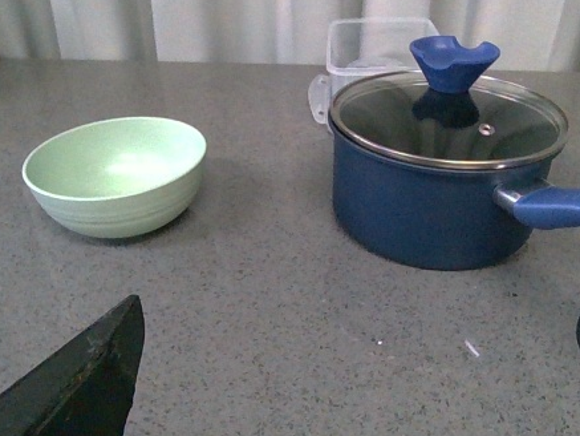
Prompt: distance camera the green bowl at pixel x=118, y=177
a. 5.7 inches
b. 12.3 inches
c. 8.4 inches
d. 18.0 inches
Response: d

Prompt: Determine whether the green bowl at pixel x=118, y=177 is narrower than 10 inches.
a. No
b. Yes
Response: b

